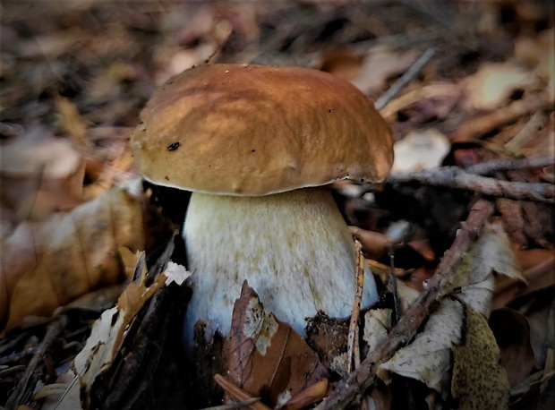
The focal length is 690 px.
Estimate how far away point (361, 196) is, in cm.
35.1
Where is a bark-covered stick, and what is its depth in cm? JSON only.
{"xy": [411, 314], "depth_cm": 24.1}
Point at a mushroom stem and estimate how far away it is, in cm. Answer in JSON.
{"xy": [269, 258], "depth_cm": 25.8}
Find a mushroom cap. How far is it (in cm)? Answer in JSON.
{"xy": [259, 131], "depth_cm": 23.3}
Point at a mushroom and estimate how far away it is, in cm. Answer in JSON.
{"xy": [263, 185], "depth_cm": 23.2}
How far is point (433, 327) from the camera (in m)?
0.24
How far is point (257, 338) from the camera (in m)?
0.23
